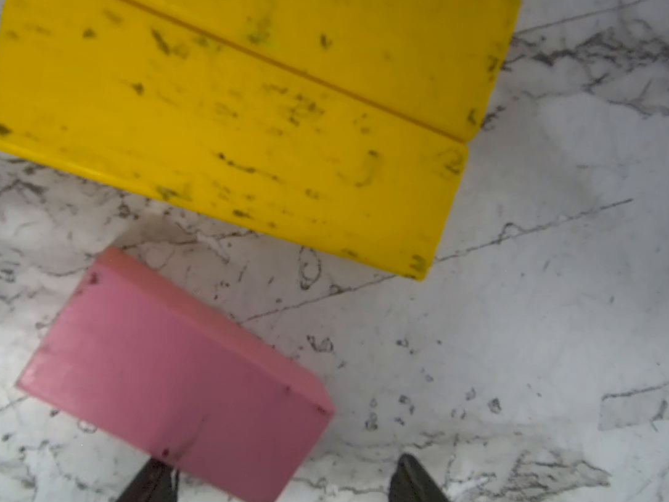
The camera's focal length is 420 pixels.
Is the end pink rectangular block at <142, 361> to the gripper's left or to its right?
Left
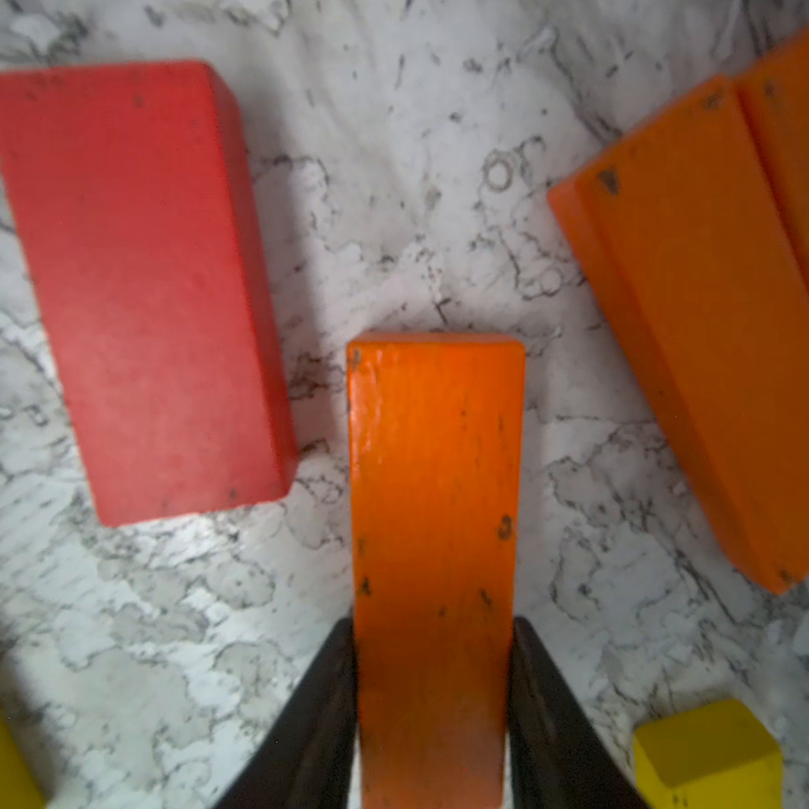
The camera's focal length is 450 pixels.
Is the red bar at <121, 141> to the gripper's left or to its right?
Left
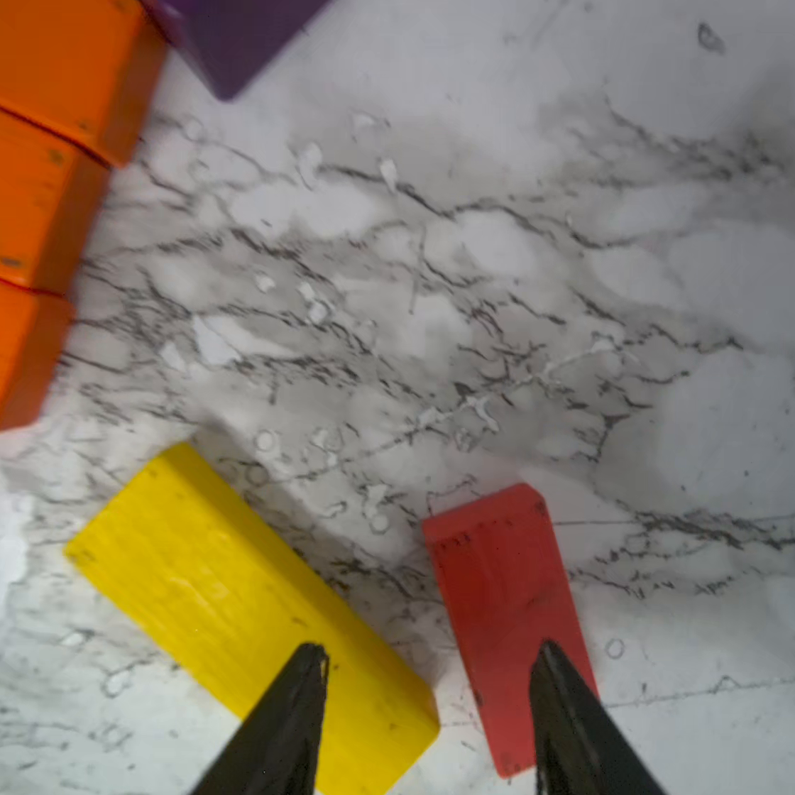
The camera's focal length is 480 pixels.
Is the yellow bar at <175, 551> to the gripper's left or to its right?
Left
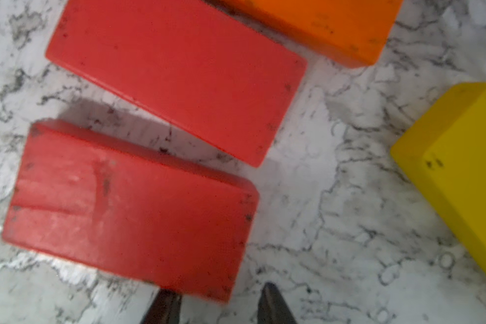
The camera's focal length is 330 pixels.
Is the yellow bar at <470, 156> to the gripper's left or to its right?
Right
